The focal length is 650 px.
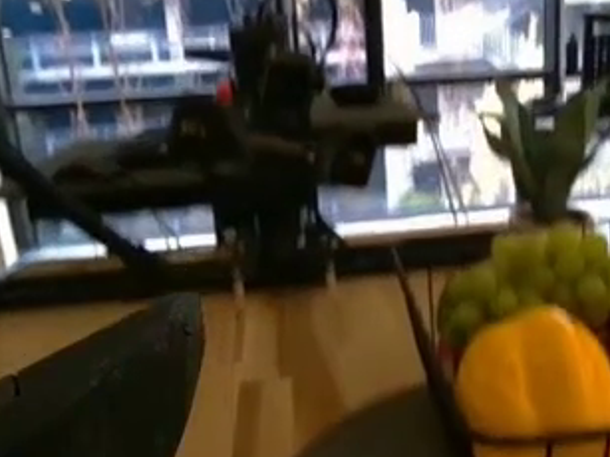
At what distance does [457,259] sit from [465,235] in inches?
1.36

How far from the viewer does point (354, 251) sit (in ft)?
2.72

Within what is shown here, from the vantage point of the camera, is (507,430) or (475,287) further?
(475,287)

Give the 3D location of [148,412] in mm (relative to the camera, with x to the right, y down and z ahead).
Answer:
(-21, 25, 92)

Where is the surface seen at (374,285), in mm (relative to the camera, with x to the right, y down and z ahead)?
(84, 66, 757)

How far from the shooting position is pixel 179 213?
1205mm

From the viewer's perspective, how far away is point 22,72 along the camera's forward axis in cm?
350.3

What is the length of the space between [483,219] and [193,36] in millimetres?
2923

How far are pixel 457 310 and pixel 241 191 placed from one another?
0.41 meters

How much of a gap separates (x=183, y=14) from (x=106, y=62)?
1.575 ft

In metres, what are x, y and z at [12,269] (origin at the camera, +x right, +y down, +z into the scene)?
(-0.360, 0.050, 0.853)

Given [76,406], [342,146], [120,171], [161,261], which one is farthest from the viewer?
[120,171]

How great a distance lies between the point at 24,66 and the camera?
137.71 inches

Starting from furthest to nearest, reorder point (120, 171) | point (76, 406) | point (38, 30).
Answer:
point (38, 30) > point (120, 171) > point (76, 406)

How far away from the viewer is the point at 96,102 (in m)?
3.56

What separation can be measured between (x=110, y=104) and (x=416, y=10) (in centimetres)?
174.8

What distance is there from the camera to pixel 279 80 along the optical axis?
61.6cm

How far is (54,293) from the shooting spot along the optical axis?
0.80m

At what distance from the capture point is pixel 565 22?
3.61 m

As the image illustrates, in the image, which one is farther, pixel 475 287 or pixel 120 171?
pixel 120 171

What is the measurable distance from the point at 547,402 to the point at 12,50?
371.2cm

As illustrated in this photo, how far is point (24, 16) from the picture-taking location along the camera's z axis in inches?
135.23
